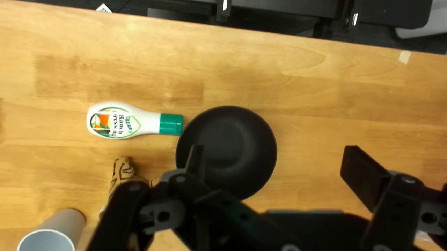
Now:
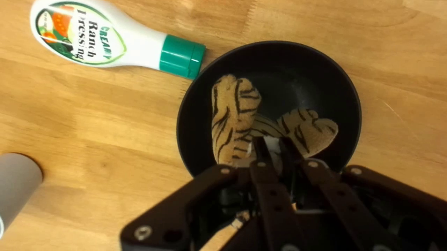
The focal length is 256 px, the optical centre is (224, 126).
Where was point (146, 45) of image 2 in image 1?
[151, 121]
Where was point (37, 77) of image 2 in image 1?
[82, 153]
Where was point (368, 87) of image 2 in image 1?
[280, 119]
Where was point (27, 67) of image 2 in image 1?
[75, 148]
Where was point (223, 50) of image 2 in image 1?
[193, 115]
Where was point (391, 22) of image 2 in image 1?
[279, 83]
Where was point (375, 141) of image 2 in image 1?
[295, 148]
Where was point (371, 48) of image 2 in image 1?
[274, 98]
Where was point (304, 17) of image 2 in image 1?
[233, 89]
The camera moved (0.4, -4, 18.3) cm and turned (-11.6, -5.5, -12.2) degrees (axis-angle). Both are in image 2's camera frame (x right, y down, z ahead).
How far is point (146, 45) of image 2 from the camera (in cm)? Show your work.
Same point in image 1: (151, 121)
Lens distortion: small
Corrected for the turn = (151, 121) rotated by (11.6, 5.5, 12.2) degrees = (183, 56)
Shift in x = 183 - 146 = 37 px
Pixels from centre = 183 - 224 = -41 px
Depth = (focal length * move right - pixels from centre * move ahead) / shift = (256 * 0.4 - (-41) * 18.3) / 37 = (102.4 - (-750.3)) / 37 = 852.7 / 37 = 23.0 cm
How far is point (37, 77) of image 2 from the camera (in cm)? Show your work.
Same point in image 1: (82, 153)
Lens distortion: small
Corrected for the turn = (82, 153) rotated by (11.6, 5.5, 12.2) degrees = (114, 74)
Shift in x = 114 - 37 = 77 px
Pixels from centre = 114 - 224 = -110 px
Depth = (focal length * move right - pixels from centre * move ahead) / shift = (256 * 0.4 - (-110) * 18.3) / 77 = (102.4 - (-2013)) / 77 = 2115.4 / 77 = 27.5 cm
